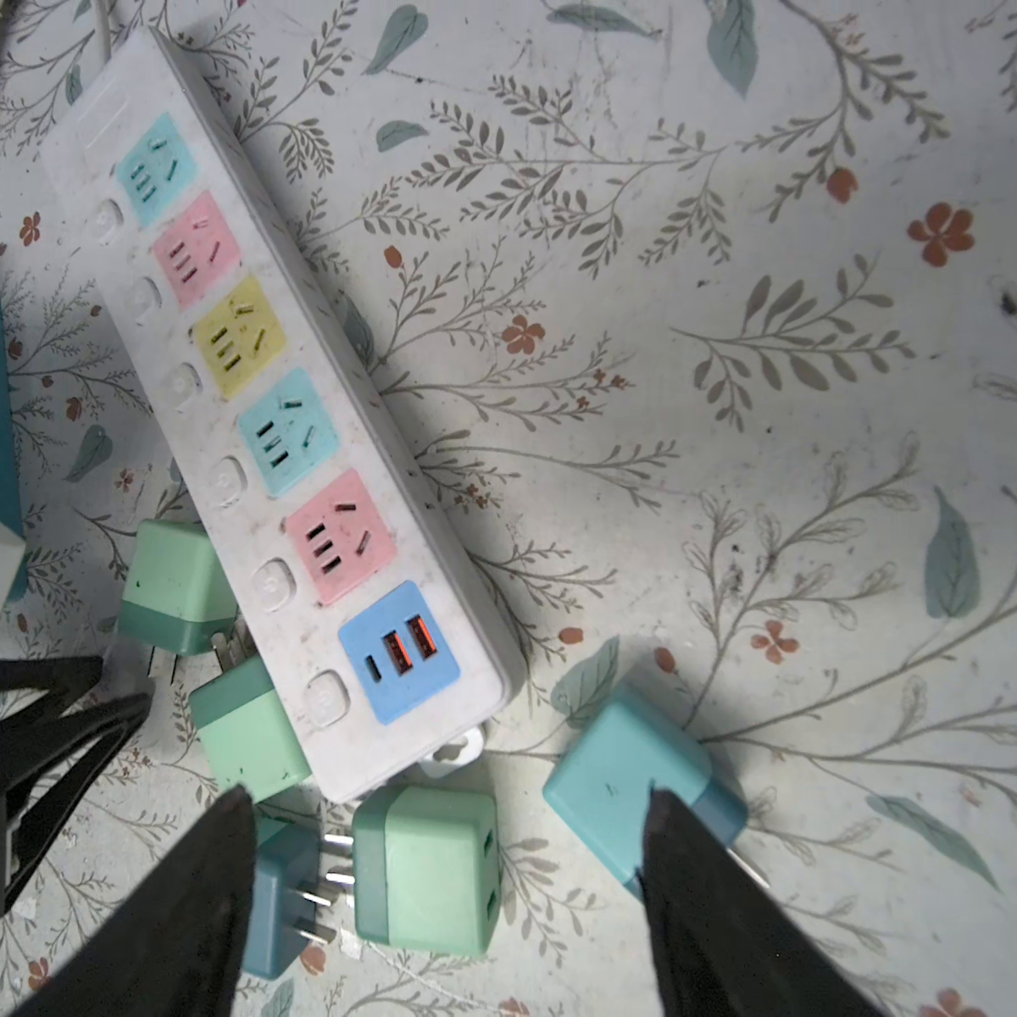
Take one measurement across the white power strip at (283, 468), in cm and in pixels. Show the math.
True span ≈ 29.6 cm
Edges: (82, 97), (436, 749)
Span in pixels = √((436 − 82)² + (749 − 97)²) = 742 px
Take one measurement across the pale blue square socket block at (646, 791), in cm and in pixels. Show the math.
True span ≈ 4.3 cm
Edges: (588, 848), (697, 742)
Span in pixels = √((697 − 588)² + (848 − 742)²) = 152 px
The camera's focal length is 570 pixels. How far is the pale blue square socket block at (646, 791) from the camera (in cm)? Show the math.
Distance from the camera = focal length × true span ÷ span in pixels = 570 × 4.3 ÷ 152 = 16.1 cm
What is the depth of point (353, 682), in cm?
19.4
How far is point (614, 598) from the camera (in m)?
0.195
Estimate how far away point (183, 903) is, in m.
0.071
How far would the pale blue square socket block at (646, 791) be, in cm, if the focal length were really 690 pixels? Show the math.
Distance from the camera = focal length × true span ÷ span in pixels = 690 × 4.3 ÷ 152 = 19.5 cm
